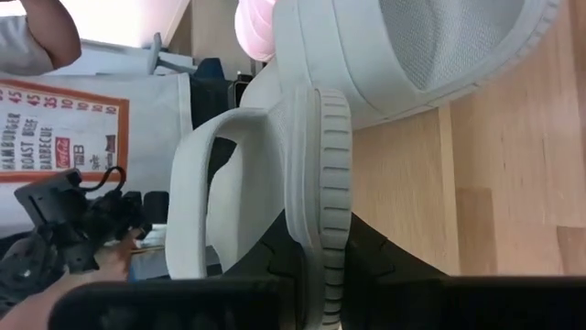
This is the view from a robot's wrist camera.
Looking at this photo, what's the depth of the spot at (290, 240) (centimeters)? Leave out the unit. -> 7.4
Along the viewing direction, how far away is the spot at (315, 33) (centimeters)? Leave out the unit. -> 15.9
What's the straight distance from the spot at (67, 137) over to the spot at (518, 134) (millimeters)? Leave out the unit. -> 706
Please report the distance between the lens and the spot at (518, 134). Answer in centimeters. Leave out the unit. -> 17.6
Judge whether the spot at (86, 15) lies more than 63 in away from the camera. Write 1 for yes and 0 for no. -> 1
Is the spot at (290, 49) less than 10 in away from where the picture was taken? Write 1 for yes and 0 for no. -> 1
